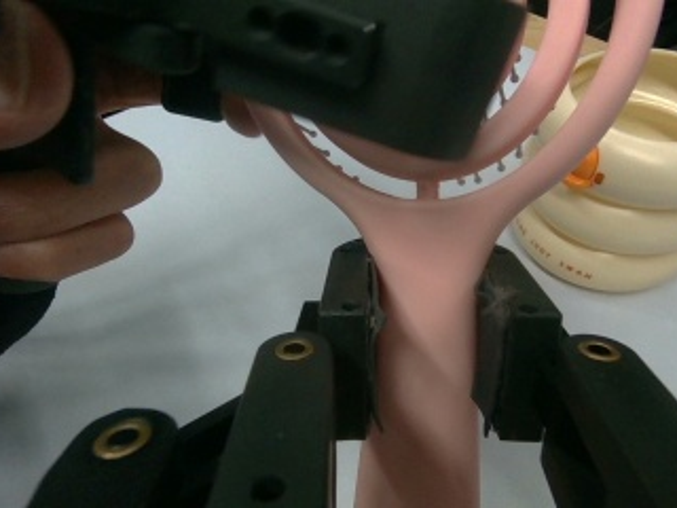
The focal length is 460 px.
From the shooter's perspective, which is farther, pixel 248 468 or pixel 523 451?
pixel 523 451

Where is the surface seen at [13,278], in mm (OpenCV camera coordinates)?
(-84, 6, 126)

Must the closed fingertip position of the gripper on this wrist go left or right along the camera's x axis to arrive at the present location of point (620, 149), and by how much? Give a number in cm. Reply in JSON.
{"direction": "right", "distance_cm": 10.0}

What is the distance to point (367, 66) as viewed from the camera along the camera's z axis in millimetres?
61

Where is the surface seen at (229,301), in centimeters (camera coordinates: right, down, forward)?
(-6.3, 2.8, 27.7)

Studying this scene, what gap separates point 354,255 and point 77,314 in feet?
0.852

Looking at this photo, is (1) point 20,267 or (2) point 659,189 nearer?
(1) point 20,267

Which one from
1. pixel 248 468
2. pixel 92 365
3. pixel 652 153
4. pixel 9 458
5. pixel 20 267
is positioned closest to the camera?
pixel 248 468

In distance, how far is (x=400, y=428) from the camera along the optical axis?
3.14 inches

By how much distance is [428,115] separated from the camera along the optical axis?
6.3 centimetres

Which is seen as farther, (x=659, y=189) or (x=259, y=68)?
(x=659, y=189)

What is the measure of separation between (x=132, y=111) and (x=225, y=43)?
0.408 m

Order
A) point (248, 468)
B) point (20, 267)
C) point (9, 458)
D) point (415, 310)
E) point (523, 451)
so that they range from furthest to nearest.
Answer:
point (9, 458) → point (523, 451) → point (20, 267) → point (415, 310) → point (248, 468)

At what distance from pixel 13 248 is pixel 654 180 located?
0.220 m

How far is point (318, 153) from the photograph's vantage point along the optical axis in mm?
78

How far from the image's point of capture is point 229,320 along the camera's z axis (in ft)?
0.883

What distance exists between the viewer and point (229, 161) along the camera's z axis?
0.361 metres

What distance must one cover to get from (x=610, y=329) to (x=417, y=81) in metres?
0.227

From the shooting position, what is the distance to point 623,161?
18.2 cm

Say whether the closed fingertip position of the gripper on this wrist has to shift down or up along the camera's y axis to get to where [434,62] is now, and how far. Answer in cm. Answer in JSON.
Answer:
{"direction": "up", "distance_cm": 3.2}

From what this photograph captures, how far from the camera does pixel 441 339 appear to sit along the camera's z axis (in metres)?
0.076

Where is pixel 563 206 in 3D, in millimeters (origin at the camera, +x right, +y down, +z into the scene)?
(110, -23, 217)

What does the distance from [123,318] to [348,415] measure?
0.802 ft

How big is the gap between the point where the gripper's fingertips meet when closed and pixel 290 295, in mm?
170

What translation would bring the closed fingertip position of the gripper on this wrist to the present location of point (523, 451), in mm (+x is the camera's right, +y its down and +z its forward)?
(67, 84, 91)

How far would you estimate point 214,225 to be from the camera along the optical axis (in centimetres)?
32.0
